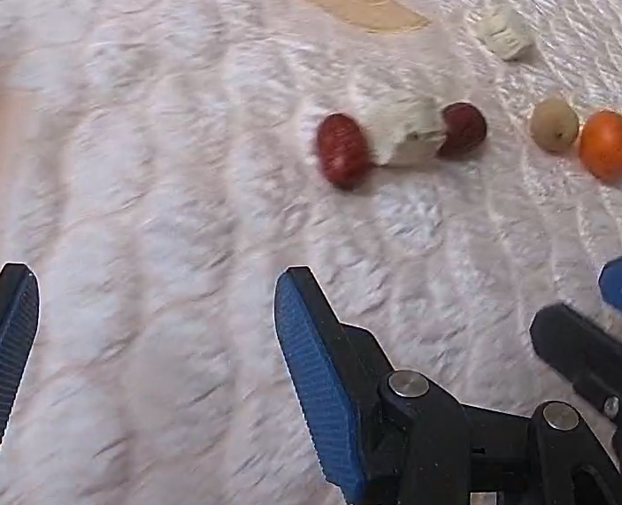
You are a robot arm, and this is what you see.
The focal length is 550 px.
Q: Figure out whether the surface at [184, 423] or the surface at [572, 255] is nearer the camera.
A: the surface at [184, 423]
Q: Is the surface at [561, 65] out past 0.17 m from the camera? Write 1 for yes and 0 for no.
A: 1
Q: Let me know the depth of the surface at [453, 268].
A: 0.201 m
